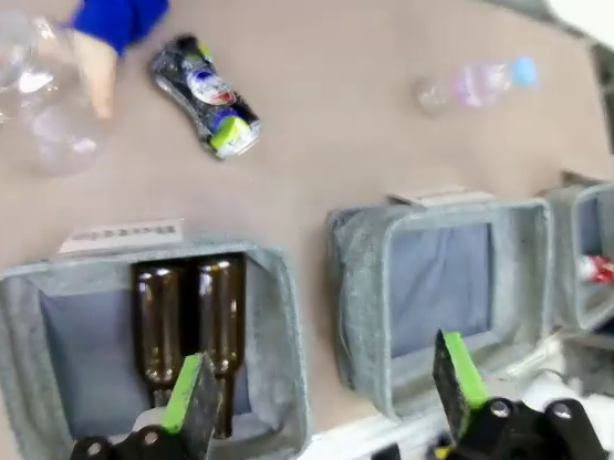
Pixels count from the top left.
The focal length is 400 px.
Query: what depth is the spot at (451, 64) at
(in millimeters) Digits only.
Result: 547
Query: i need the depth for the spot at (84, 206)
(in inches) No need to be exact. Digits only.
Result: 14
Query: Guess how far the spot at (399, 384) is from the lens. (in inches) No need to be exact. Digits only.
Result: 18
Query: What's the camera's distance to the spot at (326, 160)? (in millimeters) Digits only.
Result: 461
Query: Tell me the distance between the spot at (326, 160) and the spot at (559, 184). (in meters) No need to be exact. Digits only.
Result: 0.48
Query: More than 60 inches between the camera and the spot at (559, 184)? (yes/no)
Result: No.
